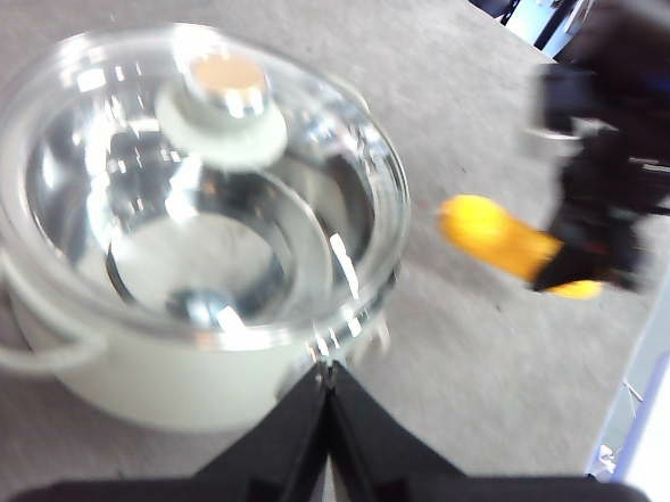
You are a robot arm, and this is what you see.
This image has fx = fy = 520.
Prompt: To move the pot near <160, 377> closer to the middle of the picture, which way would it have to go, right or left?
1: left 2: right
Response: 2

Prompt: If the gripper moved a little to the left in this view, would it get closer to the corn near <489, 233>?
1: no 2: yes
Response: 1

